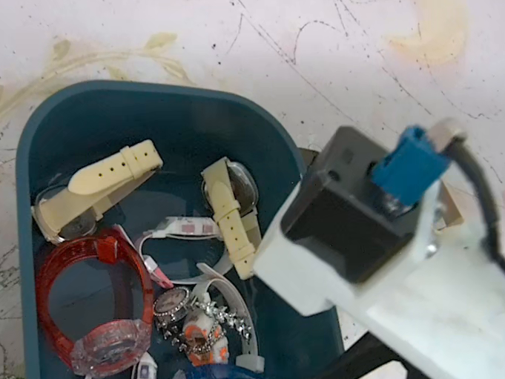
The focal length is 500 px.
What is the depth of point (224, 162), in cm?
32.2
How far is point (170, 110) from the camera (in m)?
0.289
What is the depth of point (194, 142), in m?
0.319
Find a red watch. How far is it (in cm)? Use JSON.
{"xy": [113, 345], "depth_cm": 24.5}
